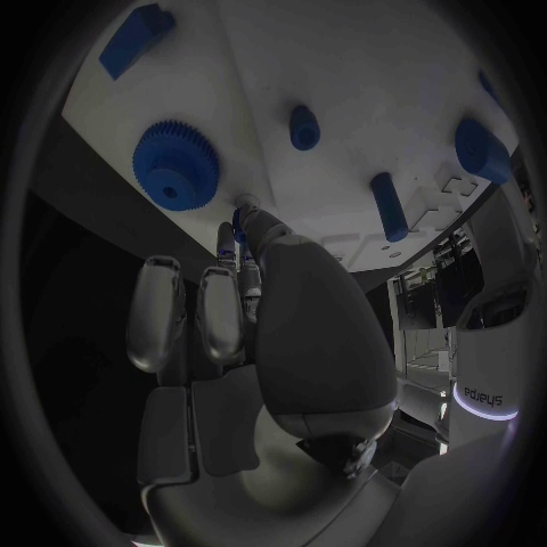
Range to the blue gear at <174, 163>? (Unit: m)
Around 0.070 meters

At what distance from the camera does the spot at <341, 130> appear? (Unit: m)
Around 0.061 meters

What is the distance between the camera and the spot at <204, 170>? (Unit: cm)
Around 8.3 centimeters

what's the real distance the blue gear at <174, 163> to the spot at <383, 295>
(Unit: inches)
Around 67.2 inches

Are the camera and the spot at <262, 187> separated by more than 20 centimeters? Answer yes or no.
No

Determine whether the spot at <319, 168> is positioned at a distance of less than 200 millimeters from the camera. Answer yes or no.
Yes

